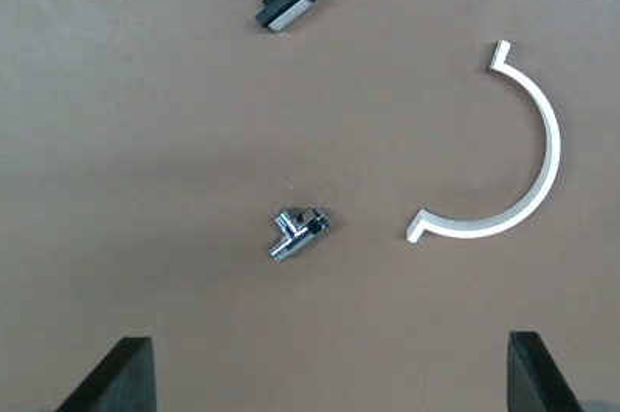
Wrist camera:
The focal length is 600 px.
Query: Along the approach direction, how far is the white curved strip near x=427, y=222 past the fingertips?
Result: about 36.4 cm
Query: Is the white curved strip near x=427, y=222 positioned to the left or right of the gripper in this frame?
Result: right
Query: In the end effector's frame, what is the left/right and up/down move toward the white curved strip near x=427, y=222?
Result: 5.8 cm to the right and 5.9 cm down
